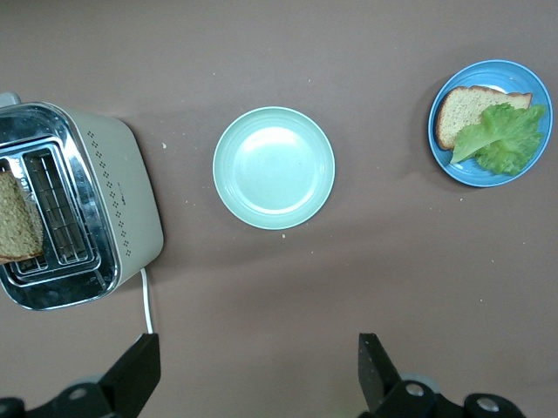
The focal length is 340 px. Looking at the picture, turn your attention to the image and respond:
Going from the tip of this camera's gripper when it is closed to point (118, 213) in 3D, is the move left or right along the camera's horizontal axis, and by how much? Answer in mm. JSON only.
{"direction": "left", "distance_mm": 202}

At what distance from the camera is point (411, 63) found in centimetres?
54.6

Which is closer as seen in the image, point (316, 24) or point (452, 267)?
point (316, 24)

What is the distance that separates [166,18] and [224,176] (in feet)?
0.875

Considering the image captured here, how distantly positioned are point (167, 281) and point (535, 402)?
730mm

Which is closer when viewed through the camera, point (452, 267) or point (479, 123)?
point (479, 123)

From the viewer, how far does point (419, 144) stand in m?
0.567

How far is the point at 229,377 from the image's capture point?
63.6 cm

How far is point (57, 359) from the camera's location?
0.631m

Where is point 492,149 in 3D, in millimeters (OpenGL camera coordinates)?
(332, 100, -528)

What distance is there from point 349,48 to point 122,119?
0.391 meters

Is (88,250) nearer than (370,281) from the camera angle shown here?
Yes

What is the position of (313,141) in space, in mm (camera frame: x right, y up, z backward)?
(52, 116, -552)

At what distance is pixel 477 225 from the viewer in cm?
58.8

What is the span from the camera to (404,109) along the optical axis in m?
0.558

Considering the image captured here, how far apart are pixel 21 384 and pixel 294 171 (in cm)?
65.5

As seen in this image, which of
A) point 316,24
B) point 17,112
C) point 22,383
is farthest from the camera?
point 22,383

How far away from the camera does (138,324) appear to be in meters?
0.619

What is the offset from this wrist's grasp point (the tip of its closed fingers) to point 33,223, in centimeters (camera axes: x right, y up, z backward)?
(-29.0, 4.9, -24.1)

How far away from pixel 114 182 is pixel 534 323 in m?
0.748

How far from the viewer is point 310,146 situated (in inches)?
21.88

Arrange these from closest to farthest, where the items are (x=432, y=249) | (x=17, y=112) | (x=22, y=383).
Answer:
1. (x=17, y=112)
2. (x=432, y=249)
3. (x=22, y=383)

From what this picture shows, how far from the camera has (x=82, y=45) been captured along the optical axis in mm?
542

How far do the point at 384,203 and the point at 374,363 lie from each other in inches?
19.18

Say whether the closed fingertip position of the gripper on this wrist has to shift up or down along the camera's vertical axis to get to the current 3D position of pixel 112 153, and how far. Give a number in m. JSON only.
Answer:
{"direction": "up", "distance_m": 0.143}

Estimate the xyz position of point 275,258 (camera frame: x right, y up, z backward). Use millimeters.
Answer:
(-10, -80, -598)

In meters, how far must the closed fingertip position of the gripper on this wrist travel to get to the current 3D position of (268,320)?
0.474
